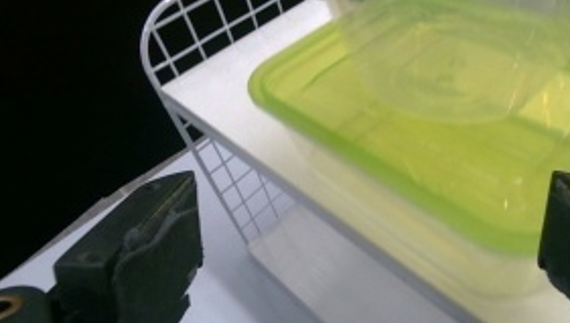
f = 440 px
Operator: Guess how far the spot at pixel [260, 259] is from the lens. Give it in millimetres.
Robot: 425
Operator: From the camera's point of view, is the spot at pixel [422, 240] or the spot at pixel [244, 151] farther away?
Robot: spot at pixel [244, 151]
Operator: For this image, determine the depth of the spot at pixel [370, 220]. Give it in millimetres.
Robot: 186
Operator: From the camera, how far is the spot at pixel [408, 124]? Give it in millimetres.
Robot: 161
